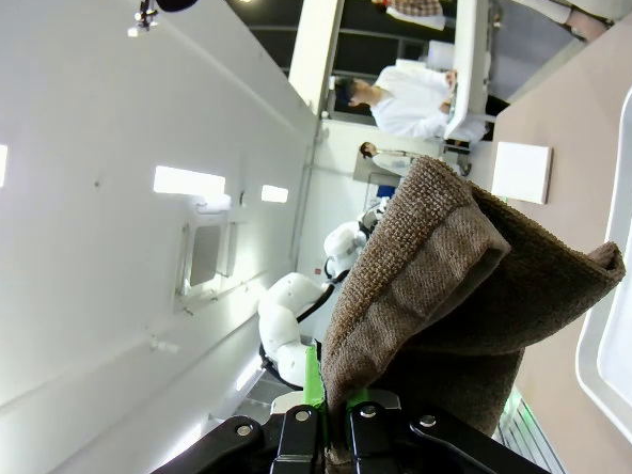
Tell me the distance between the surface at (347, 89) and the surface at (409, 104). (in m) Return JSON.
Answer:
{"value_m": 0.39}
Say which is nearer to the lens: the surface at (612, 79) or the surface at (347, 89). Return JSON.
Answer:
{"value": "surface at (612, 79)"}
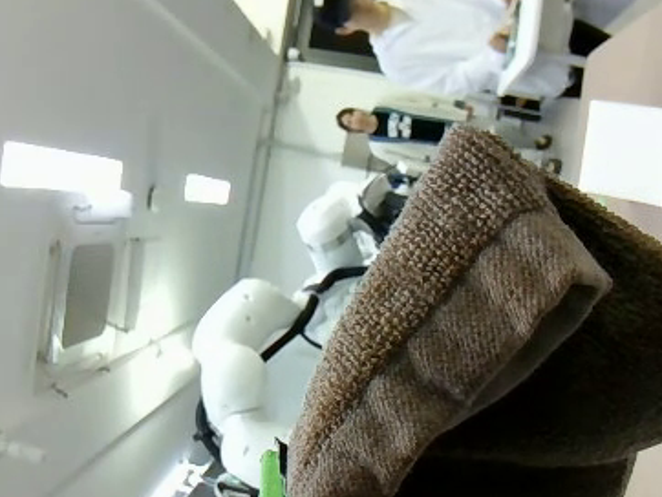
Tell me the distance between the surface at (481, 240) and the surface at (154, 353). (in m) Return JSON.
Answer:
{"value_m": 4.09}
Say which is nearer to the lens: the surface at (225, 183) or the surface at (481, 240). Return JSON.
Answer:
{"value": "surface at (481, 240)"}
